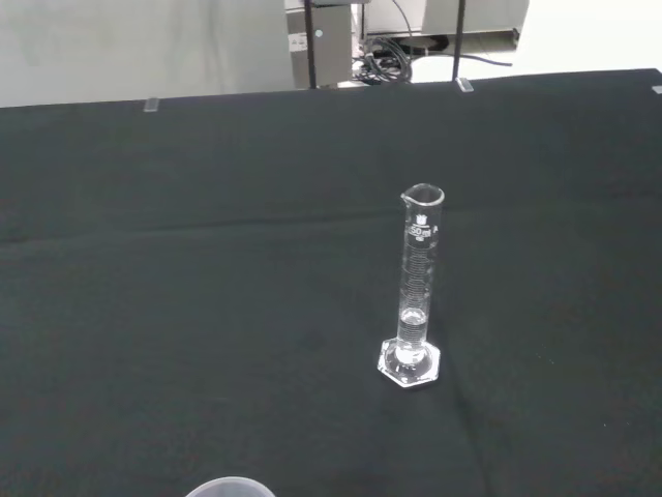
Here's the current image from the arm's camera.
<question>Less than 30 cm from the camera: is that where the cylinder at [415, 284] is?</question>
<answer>nope</answer>
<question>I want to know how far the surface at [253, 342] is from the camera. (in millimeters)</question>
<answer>621</answer>
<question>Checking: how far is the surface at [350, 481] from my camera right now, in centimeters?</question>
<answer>51.0</answer>
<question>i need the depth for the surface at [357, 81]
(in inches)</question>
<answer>98.9</answer>
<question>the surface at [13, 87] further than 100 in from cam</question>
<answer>nope</answer>
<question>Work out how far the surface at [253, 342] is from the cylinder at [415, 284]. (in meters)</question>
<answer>0.188</answer>
